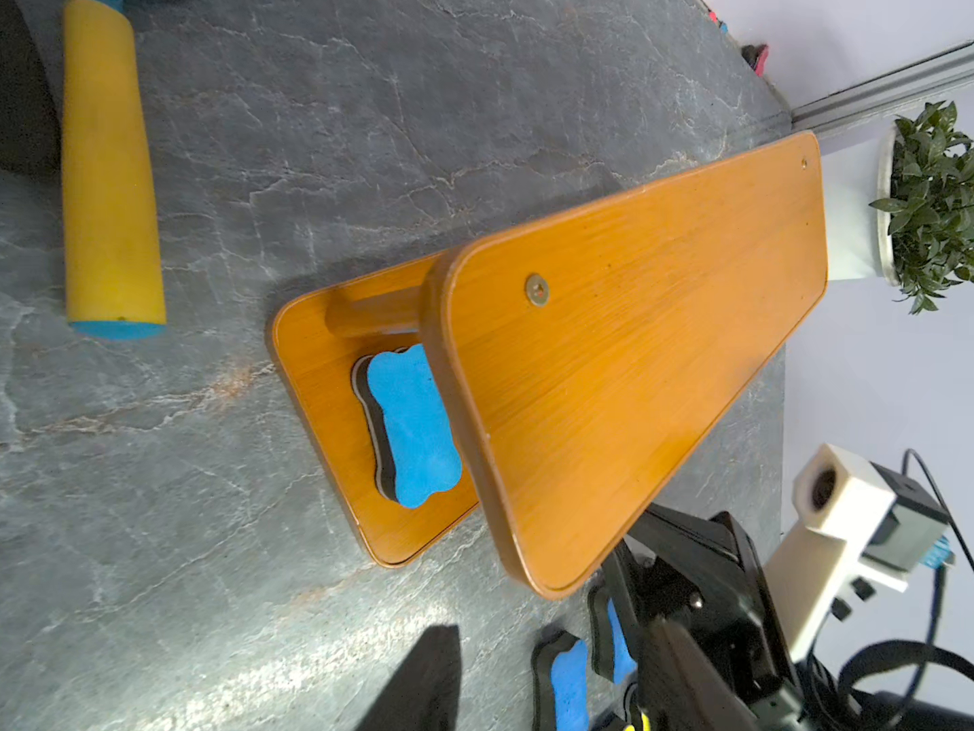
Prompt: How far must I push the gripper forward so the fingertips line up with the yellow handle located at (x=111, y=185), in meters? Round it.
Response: 0.10

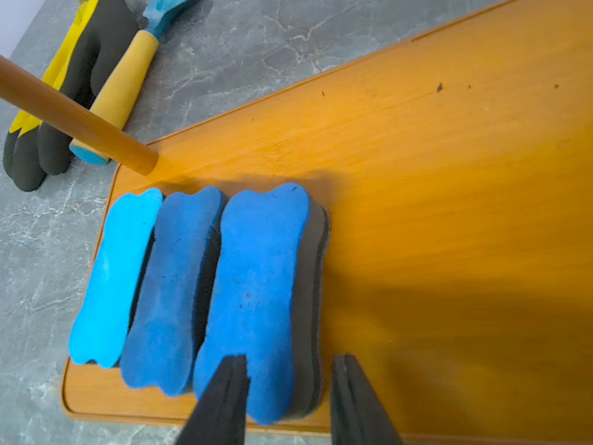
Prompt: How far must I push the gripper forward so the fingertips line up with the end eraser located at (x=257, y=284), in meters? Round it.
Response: 0.03

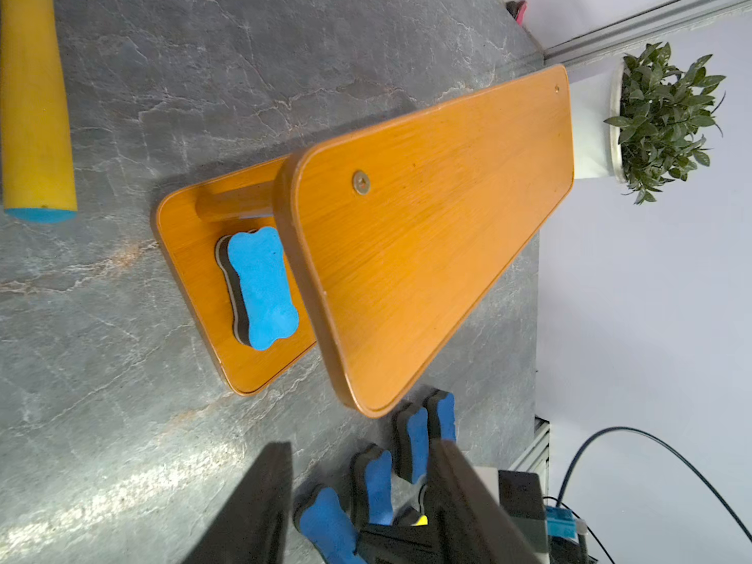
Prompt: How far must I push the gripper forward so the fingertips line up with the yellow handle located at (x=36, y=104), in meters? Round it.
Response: 0.10

